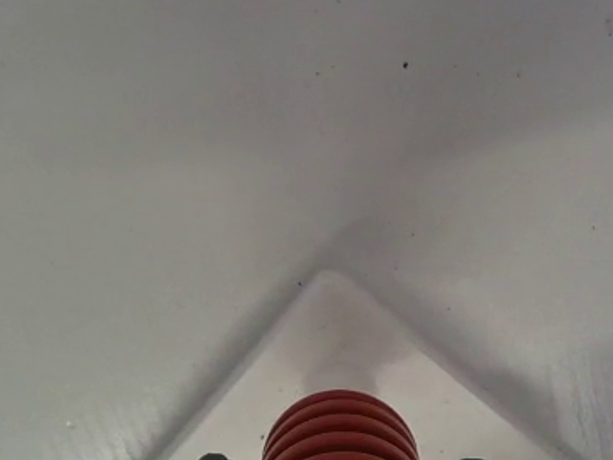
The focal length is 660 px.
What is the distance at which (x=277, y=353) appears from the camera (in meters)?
0.156

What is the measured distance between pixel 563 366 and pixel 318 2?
105 mm

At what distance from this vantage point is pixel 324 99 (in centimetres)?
15.0

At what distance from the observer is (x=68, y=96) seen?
0.494ft

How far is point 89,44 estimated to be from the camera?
0.148 metres

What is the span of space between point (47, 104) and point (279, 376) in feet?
0.269

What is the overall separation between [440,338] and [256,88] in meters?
0.074

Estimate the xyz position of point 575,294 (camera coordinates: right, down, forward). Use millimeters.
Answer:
(65, 16, 157)

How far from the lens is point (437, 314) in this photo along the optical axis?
0.521 feet

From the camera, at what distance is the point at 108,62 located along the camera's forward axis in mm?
149

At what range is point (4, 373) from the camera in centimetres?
16.4

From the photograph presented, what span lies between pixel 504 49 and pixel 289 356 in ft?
0.281

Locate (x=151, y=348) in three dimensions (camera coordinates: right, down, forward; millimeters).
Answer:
(-38, 29, 162)

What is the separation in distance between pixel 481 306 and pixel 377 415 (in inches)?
2.40

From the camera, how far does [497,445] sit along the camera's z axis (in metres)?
0.157

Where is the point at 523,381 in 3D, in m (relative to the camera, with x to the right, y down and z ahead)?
(0.054, 0.038, 0.161)

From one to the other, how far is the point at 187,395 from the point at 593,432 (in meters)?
0.105

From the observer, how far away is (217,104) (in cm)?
15.0
